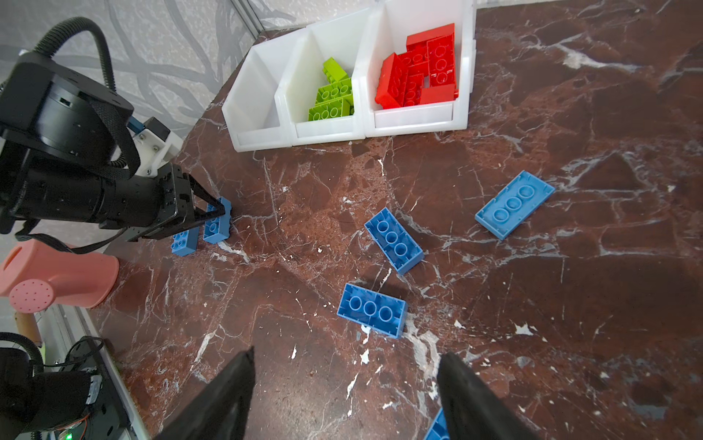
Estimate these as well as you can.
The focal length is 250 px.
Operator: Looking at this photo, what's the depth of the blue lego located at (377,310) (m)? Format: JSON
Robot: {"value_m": 0.247}
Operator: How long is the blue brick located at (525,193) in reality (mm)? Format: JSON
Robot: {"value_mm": 67}
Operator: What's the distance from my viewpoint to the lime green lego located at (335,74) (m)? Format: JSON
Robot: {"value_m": 0.394}
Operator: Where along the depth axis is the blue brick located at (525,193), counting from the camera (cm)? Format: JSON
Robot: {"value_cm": 24.2}
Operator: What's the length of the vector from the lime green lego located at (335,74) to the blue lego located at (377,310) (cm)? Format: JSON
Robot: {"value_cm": 33.9}
